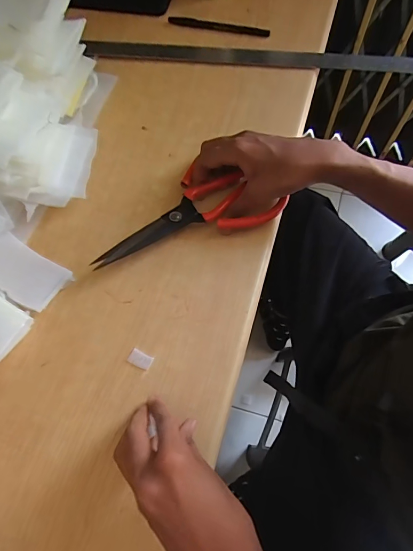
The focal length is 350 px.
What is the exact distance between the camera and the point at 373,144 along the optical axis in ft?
4.356

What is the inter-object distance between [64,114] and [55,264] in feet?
0.617

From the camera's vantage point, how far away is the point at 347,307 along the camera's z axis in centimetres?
52.7

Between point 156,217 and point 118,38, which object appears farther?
point 118,38

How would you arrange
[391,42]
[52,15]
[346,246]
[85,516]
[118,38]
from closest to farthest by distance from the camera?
[85,516] < [52,15] < [118,38] < [346,246] < [391,42]

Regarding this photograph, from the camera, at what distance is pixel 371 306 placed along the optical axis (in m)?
0.514

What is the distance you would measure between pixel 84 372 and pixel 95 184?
0.720 ft

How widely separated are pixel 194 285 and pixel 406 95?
3.463 feet

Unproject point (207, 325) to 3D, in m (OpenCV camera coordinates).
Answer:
(0.002, 0.052, 0.364)

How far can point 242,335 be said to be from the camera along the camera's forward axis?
359mm

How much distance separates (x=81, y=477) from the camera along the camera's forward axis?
0.314m

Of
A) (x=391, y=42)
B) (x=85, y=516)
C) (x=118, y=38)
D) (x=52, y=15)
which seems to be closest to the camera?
(x=85, y=516)

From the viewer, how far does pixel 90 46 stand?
50.4 centimetres

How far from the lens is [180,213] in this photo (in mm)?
381

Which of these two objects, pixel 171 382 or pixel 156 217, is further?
pixel 156 217

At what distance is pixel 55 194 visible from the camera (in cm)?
39.0

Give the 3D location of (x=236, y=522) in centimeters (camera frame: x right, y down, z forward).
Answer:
(2.1, 16.8, 23.4)

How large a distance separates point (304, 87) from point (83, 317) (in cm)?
40.8

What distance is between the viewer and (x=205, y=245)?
39.1 centimetres

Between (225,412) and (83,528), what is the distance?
0.155 metres

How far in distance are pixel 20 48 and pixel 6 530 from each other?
0.457 m

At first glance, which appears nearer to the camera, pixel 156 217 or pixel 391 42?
pixel 156 217

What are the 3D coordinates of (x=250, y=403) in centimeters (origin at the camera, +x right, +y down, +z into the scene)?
(13.0, 37.9, 103.0)
